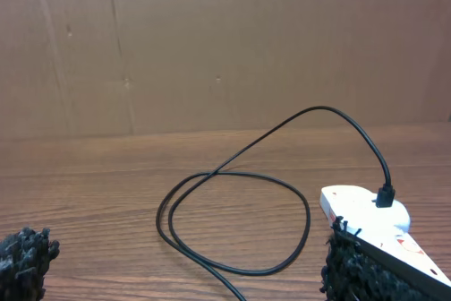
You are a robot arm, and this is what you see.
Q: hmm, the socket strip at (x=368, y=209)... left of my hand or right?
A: right
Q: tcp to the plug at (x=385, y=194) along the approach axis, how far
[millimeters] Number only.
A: 167
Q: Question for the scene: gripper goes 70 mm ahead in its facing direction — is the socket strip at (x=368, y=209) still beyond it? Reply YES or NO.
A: YES
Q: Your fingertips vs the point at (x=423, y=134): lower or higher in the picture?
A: lower
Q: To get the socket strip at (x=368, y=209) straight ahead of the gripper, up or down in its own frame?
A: down
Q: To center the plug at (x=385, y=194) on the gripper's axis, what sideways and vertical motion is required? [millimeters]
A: 193 to the right, 99 down
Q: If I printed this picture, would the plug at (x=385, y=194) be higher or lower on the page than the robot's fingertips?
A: higher
